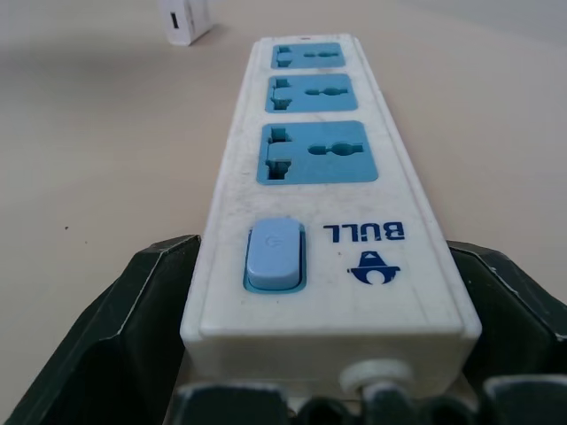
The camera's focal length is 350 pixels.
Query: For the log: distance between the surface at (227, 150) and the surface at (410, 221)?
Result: 6cm
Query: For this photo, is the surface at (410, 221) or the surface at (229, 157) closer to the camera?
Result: the surface at (410, 221)
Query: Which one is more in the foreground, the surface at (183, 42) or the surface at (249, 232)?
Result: the surface at (249, 232)
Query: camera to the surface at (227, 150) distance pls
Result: 10cm
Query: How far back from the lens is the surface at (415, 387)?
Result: 7cm
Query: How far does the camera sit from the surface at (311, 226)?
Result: 8cm
